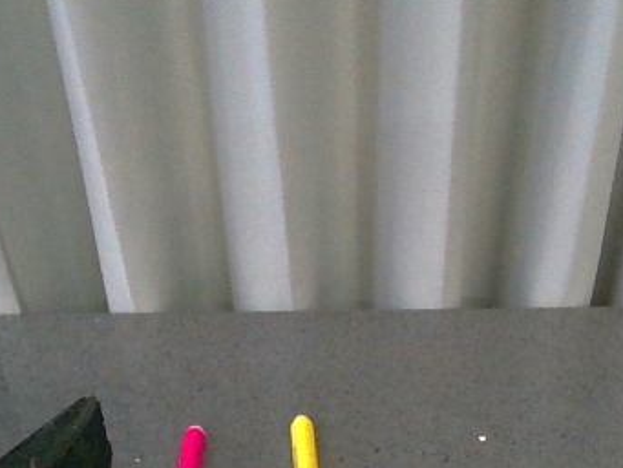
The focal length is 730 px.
Question: closest to cam between pixel (362, 191) and pixel (607, 116)?
Answer: pixel (607, 116)

Question: Give me the range from the camera to pixel (364, 242). (Unit: cm)
Answer: 70.7

Question: Estimate depth: the white curtain located at (390, 48). (Unit: cm)
Answer: 59.4

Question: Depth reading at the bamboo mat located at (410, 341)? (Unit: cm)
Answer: no bamboo mat in view

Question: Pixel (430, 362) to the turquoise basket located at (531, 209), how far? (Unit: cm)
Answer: not visible

